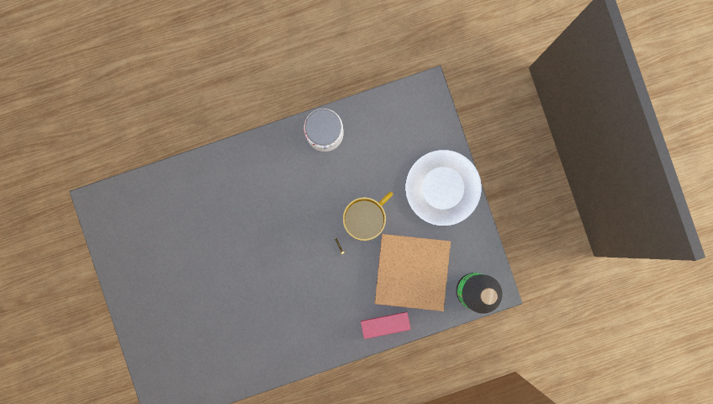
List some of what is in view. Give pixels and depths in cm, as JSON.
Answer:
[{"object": "jar", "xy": [324, 130], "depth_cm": 245.4}, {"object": "mug", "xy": [365, 217], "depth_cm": 257.4}]

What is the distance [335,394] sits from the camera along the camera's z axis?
336.0cm

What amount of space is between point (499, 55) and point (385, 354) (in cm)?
88.8

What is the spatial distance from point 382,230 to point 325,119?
9.86 inches

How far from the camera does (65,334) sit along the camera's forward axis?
336.7 cm

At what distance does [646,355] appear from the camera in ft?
11.033

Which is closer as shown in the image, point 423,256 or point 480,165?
point 423,256

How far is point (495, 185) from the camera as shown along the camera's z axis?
338.1 cm

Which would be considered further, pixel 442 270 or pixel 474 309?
pixel 442 270

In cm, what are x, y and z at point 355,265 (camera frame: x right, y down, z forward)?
(-0.3, 13.4, 257.4)

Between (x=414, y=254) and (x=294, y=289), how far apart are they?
262 mm

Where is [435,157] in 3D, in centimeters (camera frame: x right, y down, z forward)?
(16.7, -9.3, 257.0)

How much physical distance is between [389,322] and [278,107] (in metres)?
1.031

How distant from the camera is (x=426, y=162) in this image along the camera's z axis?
257.1 centimetres

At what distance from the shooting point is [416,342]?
3.365 meters

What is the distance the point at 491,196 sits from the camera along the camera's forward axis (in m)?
3.380

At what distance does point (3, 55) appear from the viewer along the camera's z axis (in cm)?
339.6

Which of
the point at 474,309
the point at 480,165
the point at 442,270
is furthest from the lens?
the point at 480,165
